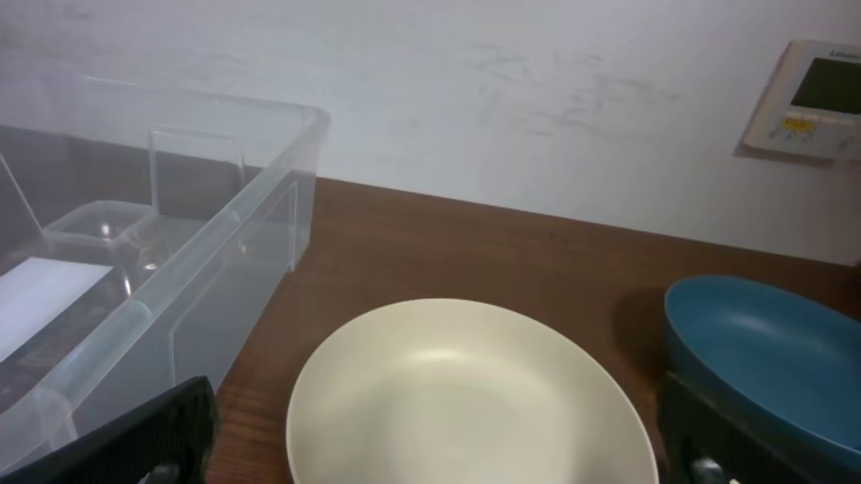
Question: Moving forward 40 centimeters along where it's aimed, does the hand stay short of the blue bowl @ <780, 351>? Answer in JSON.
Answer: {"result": false}

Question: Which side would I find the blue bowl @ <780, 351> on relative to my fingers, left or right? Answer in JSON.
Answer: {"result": "right"}

